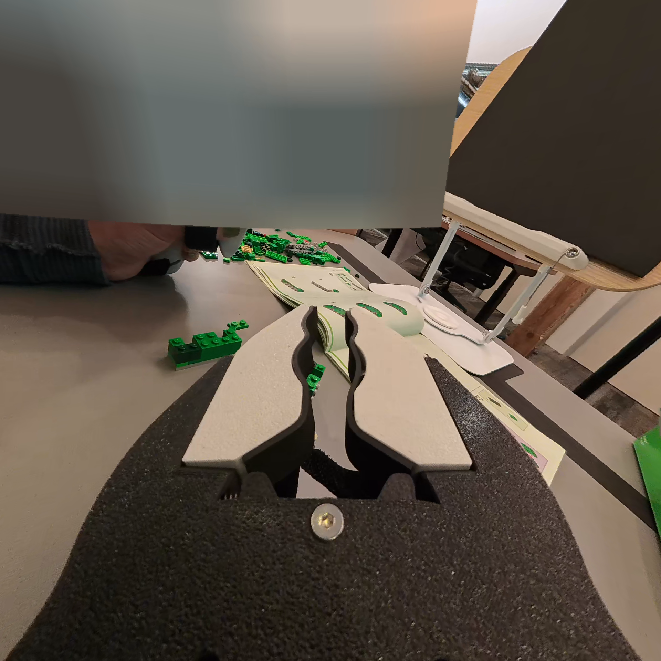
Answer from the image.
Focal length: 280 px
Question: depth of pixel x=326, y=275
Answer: The camera is 0.441 meters from pixel x=326, y=275.

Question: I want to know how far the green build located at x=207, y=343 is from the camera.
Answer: I'd estimate 0.201 meters.

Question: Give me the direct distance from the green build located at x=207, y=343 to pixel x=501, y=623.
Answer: Just about 0.200 meters.

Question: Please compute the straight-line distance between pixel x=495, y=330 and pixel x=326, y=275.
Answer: That's roughly 0.269 meters.

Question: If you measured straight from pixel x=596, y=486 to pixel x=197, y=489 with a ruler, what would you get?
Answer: My estimate is 0.362 meters.

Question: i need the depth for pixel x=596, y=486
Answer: Looks like 0.260 meters.

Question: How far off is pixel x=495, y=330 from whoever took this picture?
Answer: That's 0.414 meters.

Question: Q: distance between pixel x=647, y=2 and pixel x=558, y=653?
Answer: About 0.586 meters.

